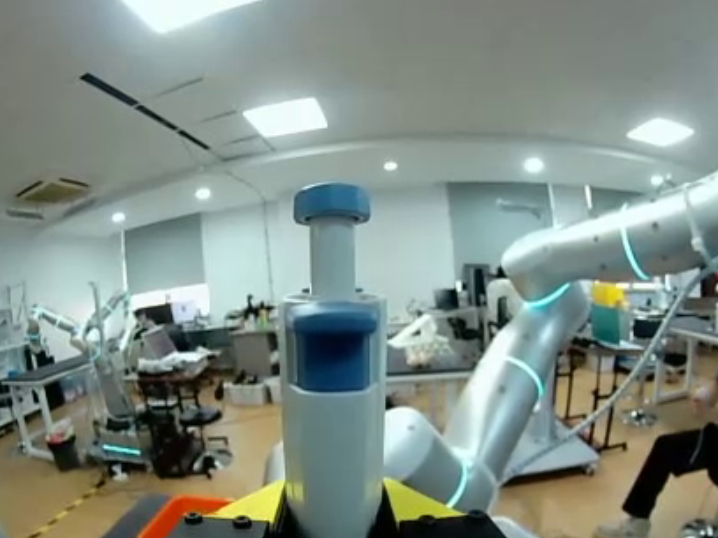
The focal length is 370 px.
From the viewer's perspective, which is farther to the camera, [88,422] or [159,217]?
[159,217]

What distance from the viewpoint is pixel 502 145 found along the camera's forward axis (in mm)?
3688

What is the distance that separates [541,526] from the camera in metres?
1.314

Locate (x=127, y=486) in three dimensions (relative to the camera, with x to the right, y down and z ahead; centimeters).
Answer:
(-155.1, 138.2, 182.4)

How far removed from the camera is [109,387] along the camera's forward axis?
2.282 metres

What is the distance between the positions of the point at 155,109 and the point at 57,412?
377.4cm

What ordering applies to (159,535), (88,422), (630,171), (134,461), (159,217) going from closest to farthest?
(159,535)
(134,461)
(88,422)
(630,171)
(159,217)

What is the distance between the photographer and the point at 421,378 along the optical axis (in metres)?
1.611

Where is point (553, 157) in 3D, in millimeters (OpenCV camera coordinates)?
(2339, -1454, 3986)

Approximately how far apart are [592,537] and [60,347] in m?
5.918

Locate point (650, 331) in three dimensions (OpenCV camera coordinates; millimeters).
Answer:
(2487, 371, 2445)

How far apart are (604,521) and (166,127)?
3.909 m

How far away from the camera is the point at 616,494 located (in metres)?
1.404

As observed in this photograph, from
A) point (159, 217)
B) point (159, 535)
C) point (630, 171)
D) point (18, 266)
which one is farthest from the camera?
point (159, 217)

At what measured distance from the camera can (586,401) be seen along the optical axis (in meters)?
2.889

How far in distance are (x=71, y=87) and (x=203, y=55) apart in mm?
858

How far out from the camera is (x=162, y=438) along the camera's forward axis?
2.226 metres

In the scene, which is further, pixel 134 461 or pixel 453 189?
pixel 453 189

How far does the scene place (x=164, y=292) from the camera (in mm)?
5420

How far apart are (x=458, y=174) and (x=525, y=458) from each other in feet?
12.709

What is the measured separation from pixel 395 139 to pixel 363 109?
70.9 centimetres

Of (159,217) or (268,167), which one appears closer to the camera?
(268,167)

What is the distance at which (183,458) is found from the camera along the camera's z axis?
2.207 meters
